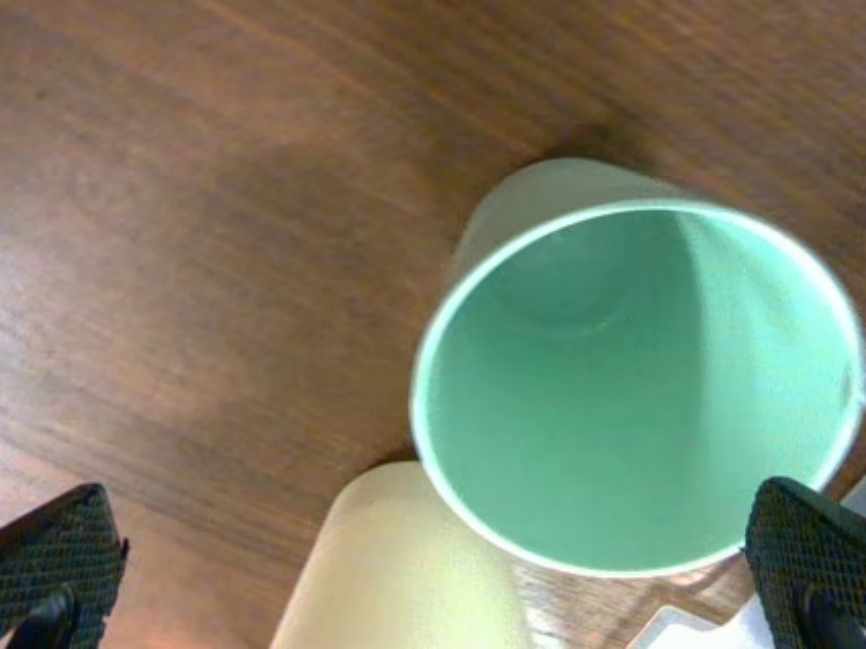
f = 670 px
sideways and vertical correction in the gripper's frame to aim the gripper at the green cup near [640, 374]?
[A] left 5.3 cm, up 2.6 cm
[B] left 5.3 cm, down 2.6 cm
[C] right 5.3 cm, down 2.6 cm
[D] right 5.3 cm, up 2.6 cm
C
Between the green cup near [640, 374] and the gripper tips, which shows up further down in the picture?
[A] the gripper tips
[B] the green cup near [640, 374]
A
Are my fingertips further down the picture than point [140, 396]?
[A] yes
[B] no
A
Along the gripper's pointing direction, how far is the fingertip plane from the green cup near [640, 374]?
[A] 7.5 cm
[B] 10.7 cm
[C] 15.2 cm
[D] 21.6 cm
A
